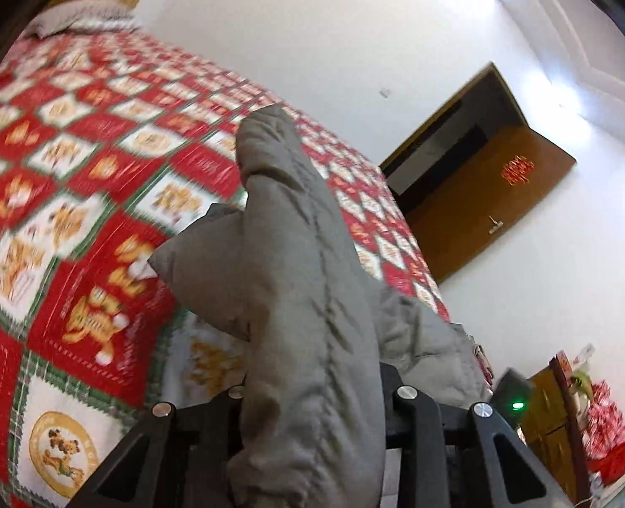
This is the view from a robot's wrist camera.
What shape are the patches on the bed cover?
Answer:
Mostly squares
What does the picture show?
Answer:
A grey padded fabric item is held up by a black gripper in front of a bed with a red patterned cover.
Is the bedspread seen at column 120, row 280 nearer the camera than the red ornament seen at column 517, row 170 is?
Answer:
Yes.
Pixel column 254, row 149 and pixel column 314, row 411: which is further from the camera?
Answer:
Pixel column 254, row 149.
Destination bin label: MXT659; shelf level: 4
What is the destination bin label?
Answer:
The destination bin label is MXT659.
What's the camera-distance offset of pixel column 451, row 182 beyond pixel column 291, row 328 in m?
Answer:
2.33 m.
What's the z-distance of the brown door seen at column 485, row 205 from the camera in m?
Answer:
1.93 m.
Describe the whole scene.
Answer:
A bed with a red, white and green patchwork cover printed with cartoon animals fills much of a tilted view. A grey padded piece of fabric rises in front, above a black gripper. Behind are white walls, an open brown door with a red decoration, and a wooden cabinet with red items near it.
